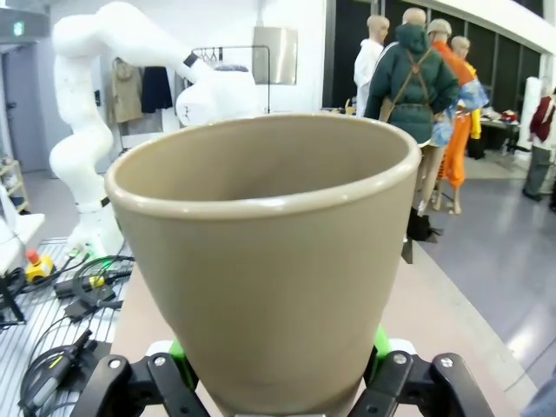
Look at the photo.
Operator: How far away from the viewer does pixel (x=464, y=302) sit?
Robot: 167.9 cm
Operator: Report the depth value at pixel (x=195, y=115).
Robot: 53.6 cm
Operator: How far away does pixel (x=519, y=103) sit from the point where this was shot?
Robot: 437.8 cm
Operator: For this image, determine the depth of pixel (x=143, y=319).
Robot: 50.3 cm
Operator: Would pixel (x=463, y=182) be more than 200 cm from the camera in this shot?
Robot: Yes
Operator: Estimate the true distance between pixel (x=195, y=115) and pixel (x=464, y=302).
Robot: 186.6 cm
